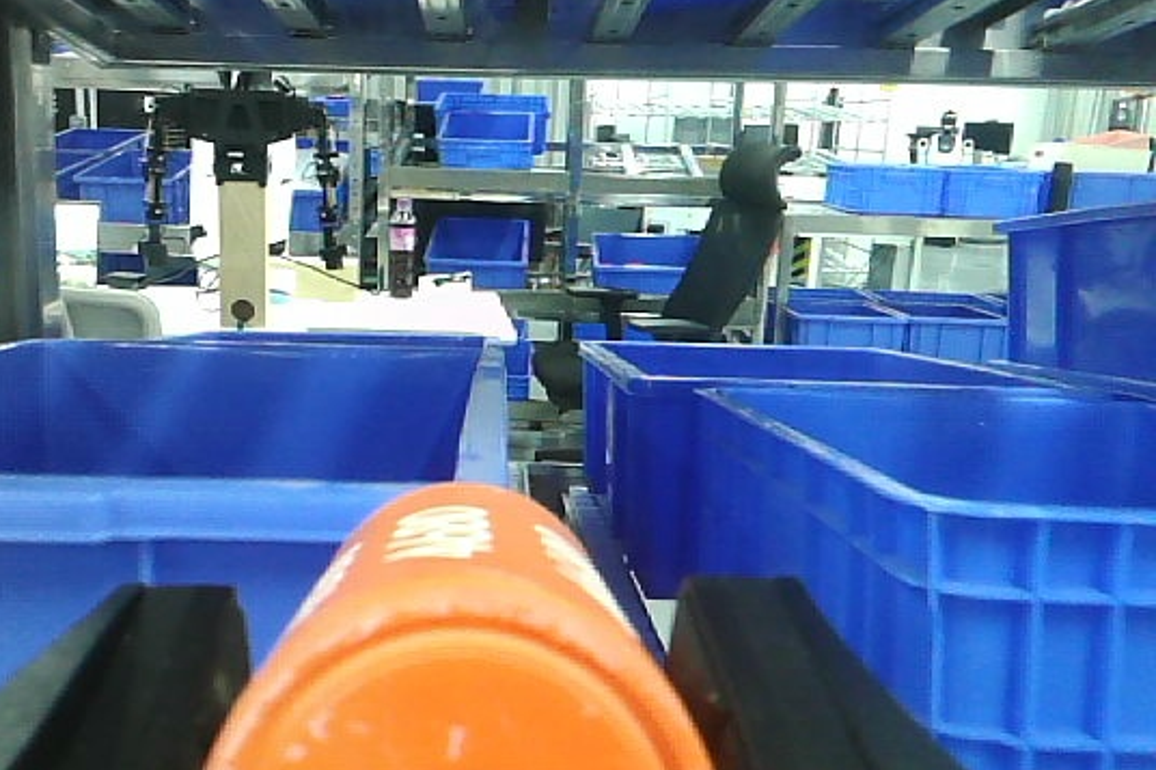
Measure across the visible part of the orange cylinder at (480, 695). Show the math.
Physical size ≈ 3.6 cm
Edges: (242, 695), (678, 695)
Apparent size = 678 - 242 = 436 px
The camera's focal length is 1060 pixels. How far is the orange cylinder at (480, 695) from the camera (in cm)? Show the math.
Depth = focal length × physical size / apparent size = 1060 × 3.6 / 436 = 8.8 cm
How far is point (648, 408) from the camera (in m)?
0.792
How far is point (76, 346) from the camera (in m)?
0.756
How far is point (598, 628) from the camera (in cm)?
9.0
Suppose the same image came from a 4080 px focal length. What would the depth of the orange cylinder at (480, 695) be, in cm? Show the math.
Depth = focal length × physical size / apparent size = 4080 × 3.6 / 436 = 33.7 cm
